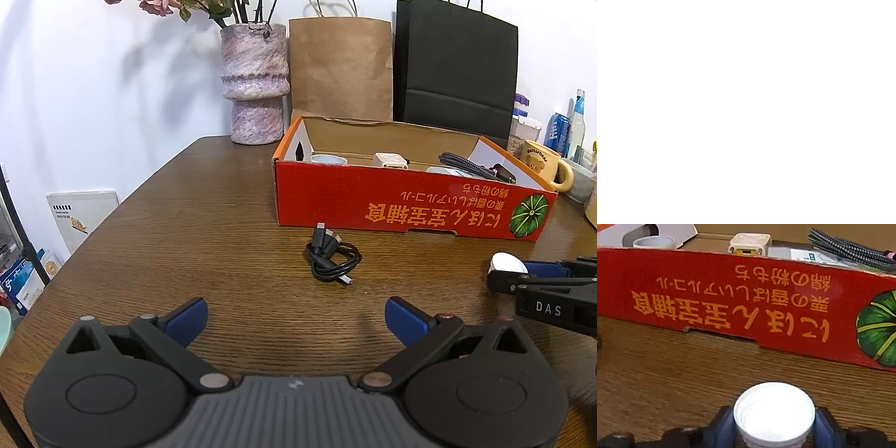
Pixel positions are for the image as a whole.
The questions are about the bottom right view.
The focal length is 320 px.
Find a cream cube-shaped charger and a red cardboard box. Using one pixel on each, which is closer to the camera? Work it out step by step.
Cream cube-shaped charger: at (748, 245), depth: about 31.9 cm
Red cardboard box: at (757, 312), depth: about 21.1 cm
Compare the depths: 21.1 < 31.9
Closer: red cardboard box
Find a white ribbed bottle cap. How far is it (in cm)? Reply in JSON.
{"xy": [774, 420], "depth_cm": 14.3}
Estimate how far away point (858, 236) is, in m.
0.380
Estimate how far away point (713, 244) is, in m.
0.415
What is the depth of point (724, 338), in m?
0.240
